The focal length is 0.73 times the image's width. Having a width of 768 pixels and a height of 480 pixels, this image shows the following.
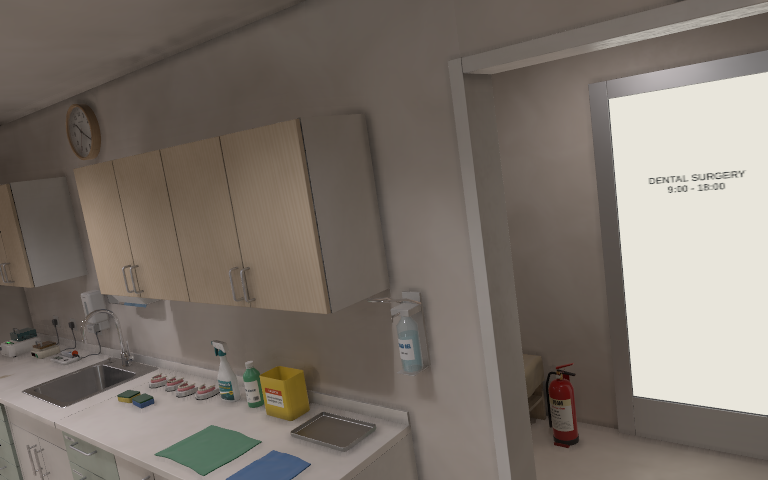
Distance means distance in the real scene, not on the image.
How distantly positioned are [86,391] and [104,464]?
1076mm

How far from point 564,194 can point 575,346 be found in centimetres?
96.8

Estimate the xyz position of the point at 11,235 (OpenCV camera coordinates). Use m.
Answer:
(-2.123, -0.026, 3.242)

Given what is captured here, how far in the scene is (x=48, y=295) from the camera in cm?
392.9

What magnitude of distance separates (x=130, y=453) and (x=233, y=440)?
400mm

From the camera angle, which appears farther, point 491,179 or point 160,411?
point 160,411

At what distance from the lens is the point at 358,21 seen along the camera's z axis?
6.029ft

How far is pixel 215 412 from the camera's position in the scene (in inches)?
94.87

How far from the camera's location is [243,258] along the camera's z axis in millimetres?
1943

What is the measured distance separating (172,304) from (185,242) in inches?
35.83

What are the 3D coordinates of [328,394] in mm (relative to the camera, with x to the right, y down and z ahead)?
(-224, 625, 2300)

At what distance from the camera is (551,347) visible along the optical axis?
3698 mm

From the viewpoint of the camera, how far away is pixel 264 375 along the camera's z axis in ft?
7.571

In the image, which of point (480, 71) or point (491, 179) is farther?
point (491, 179)

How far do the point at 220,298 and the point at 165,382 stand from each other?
102.0 cm

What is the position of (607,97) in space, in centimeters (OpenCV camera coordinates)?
(123.2, -78.5, 313.4)

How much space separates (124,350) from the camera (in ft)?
10.536

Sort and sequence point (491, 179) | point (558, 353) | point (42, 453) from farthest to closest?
point (558, 353)
point (42, 453)
point (491, 179)

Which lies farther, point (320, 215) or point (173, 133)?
point (173, 133)

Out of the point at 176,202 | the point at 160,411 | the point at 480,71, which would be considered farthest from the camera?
the point at 160,411

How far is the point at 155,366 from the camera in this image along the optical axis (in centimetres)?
314.8

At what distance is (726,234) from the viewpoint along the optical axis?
2.932 meters

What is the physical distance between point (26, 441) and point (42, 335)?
51.79 inches
